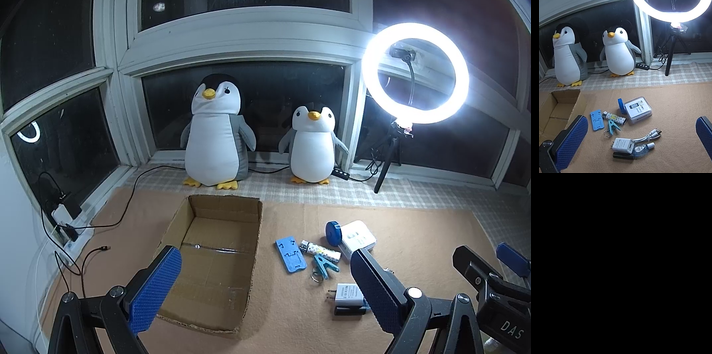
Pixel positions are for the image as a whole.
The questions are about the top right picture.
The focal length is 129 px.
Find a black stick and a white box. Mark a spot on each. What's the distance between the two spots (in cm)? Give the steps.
Black stick: pixel (622, 156), depth ≈ 27.2 cm
White box: pixel (638, 109), depth ≈ 37.5 cm
Difference across the image ≈ 10.5 cm
Depth difference = 37.5 - 27.2 = 10.3 cm
Distance = √(difference across the image² + depth difference²) = √(10.5² + 10.3²) = 14.7 cm
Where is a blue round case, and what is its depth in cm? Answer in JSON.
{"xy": [621, 105], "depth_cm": 37.2}
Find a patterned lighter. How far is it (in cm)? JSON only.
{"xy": [614, 117], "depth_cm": 37.7}
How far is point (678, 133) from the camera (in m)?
0.320
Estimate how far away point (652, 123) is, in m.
0.358
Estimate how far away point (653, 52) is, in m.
0.598
